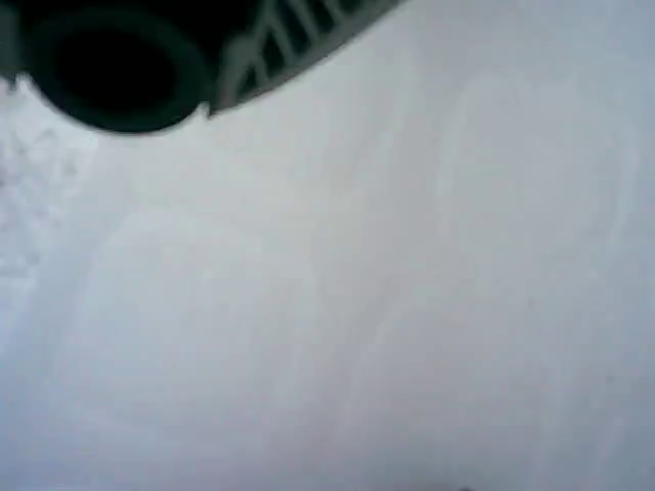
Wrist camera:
* **point column 592, row 254 observed depth:** 9.6 inches
* **point column 596, row 300 depth:** 9.7 inches
* **measured distance point column 596, row 300 to point column 592, row 254:** 1.0 inches
